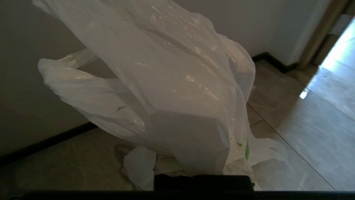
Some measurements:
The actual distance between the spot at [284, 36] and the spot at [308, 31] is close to 12.4 centimetres.
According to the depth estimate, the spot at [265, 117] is 87.9 centimetres from the camera.
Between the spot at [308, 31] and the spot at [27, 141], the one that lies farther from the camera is the spot at [308, 31].
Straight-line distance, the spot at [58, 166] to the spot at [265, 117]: 97.2 centimetres.
